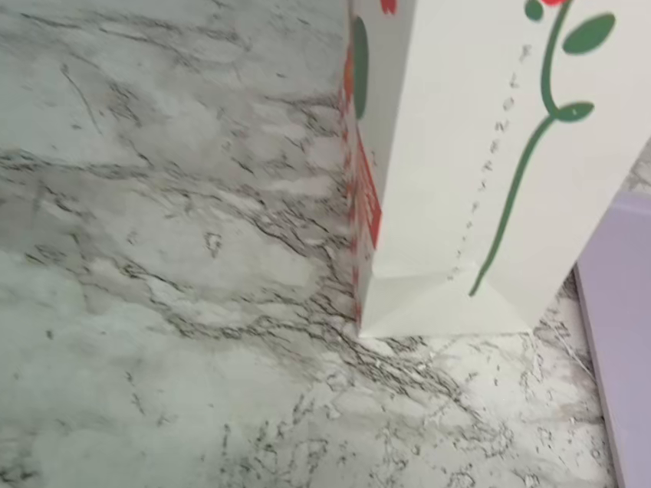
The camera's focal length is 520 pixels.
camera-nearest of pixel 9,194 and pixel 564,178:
pixel 564,178
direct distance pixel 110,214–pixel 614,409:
30 centimetres
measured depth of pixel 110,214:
34 centimetres
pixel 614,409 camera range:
27 centimetres
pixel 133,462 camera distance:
25 centimetres
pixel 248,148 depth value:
38 centimetres
